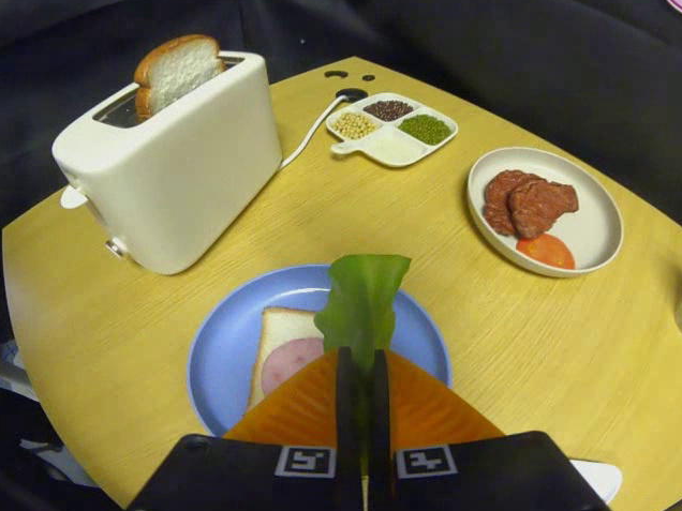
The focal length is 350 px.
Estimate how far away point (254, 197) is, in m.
0.385
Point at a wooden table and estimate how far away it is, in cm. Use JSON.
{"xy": [122, 350], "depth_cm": 24.2}
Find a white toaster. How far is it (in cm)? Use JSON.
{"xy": [175, 167], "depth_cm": 24.8}
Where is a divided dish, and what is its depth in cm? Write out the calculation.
Location: (391, 130)
Opposite edges: (332, 115), (447, 143)
Size in the image = sqrt((447 - 332)^2 + (143 - 115)^2) = 118 px
Actual size: about 16.9 cm
Distance from the camera = focal length * actual size / size in the image = 350 * 16.9 / 118 = 50.1 cm
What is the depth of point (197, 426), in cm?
20.2
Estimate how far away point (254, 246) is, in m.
0.339
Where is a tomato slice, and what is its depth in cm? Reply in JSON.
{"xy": [546, 250], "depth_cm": 33.4}
